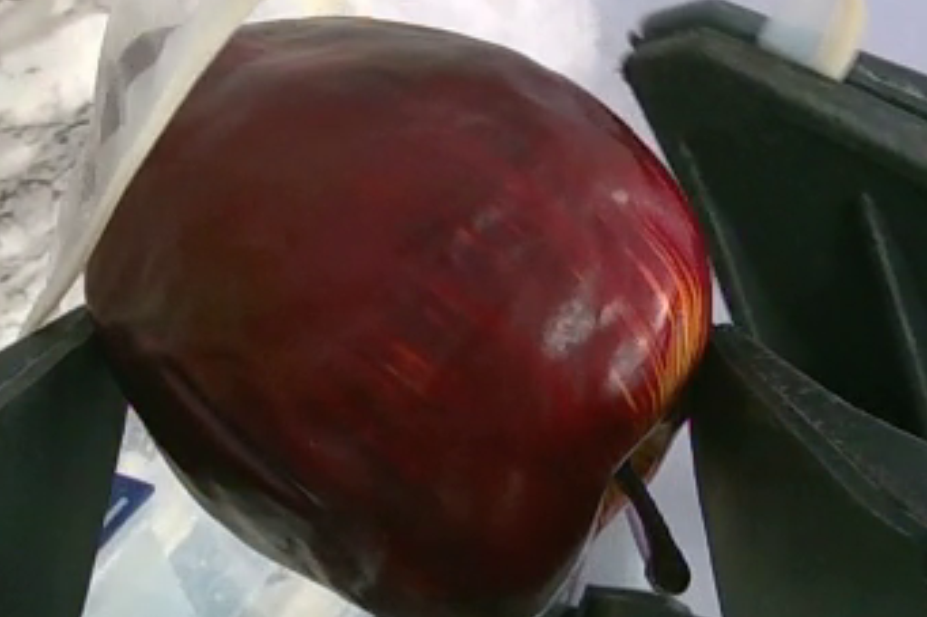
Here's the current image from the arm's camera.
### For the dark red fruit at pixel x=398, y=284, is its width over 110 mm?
No.

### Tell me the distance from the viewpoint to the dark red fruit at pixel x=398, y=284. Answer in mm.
109

